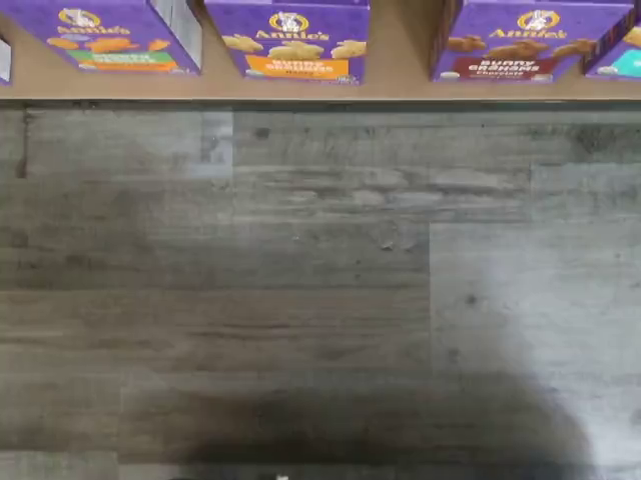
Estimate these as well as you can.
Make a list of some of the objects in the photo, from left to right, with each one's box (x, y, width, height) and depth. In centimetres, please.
1. purple snack box: [0, 0, 202, 74], 58.0 cm
2. purple snack box: [0, 38, 12, 47], 70.0 cm
3. purple snack box: [205, 0, 165, 85], 56.3 cm
4. purple snack box: [433, 0, 201, 83], 56.3 cm
5. purple snack box: [584, 5, 57, 75], 62.5 cm

